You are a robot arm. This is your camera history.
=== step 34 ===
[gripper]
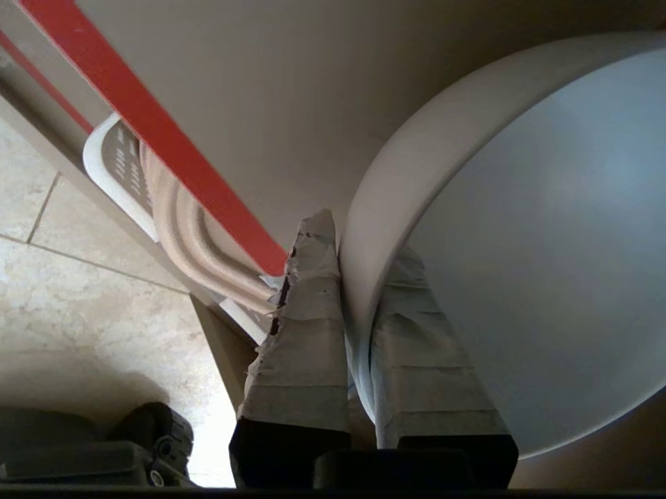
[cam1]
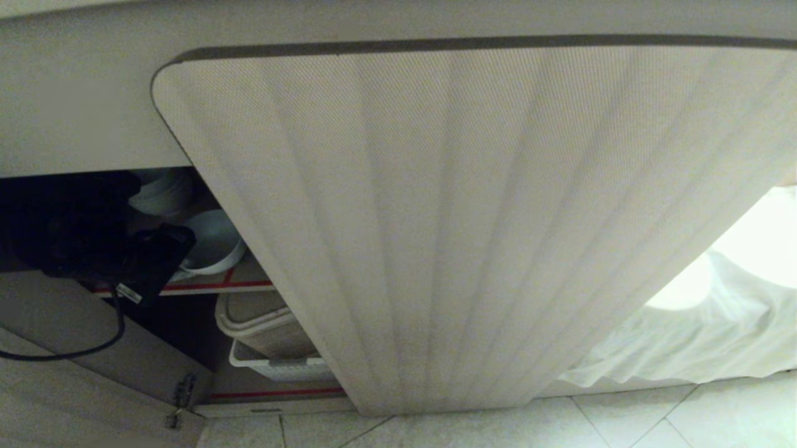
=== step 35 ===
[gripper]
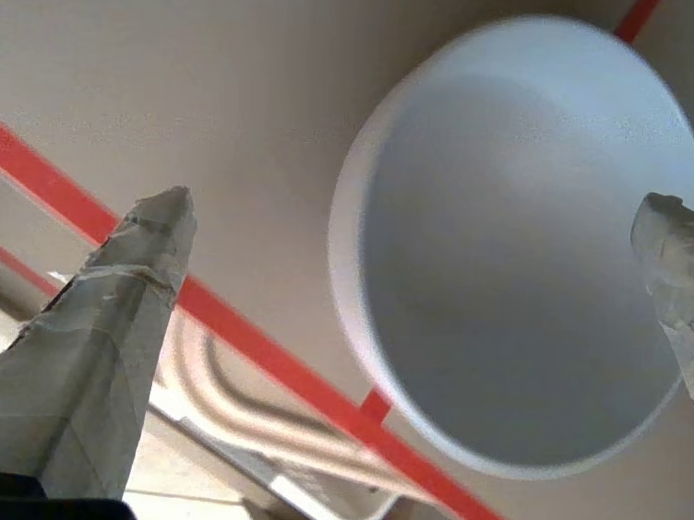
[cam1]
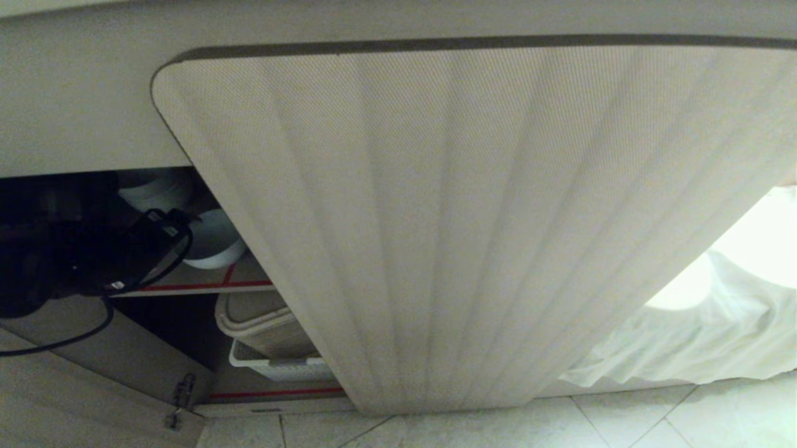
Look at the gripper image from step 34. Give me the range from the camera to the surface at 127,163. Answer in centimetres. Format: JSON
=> {"estimate_cm": 31.6}
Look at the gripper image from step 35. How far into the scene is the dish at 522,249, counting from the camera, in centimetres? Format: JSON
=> {"estimate_cm": 18.9}
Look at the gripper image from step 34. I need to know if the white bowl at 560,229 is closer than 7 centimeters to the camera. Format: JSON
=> {"estimate": false}
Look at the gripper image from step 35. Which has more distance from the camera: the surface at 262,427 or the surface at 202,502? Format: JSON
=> {"estimate": "surface at 202,502"}
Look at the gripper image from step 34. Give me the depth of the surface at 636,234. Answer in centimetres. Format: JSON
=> {"estimate_cm": 15.2}
